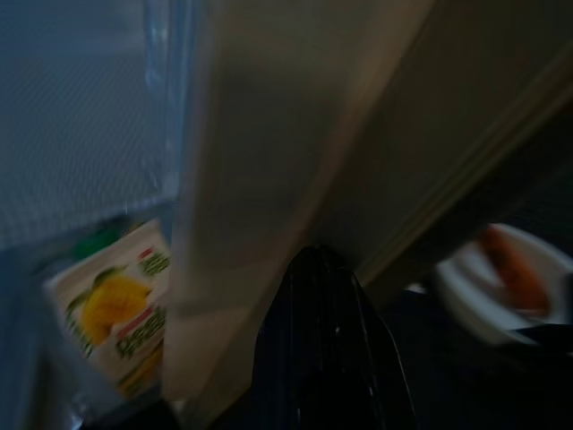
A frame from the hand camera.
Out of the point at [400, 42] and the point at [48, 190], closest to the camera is the point at [400, 42].
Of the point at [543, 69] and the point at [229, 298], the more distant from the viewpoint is the point at [229, 298].
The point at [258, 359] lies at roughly 8 centimeters from the camera.
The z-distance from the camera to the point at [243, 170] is 9 centimeters.
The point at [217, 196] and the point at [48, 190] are 29 centimeters apart.
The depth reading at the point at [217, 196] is 9 centimeters.
